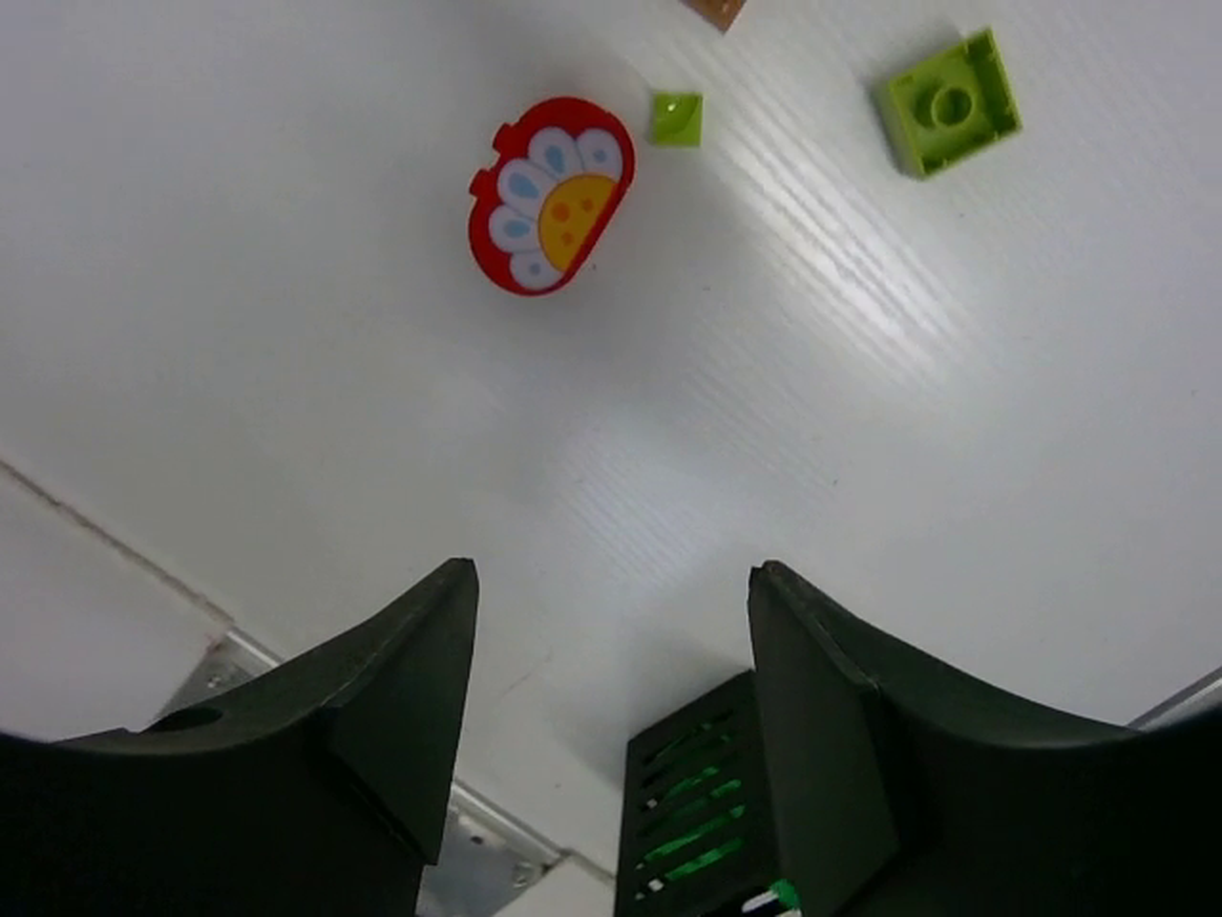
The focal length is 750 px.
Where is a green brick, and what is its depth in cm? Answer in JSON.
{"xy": [948, 109], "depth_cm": 23.1}
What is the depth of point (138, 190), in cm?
27.1
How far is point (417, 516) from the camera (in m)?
0.318
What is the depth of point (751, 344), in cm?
27.9
